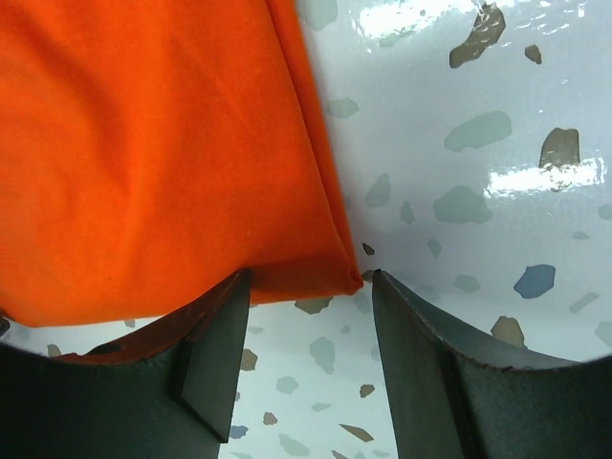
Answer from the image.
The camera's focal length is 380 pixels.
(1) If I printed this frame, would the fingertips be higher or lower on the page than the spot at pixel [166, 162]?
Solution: lower
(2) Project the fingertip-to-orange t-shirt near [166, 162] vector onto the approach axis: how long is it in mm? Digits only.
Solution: 30
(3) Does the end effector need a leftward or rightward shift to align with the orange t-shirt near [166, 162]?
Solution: left
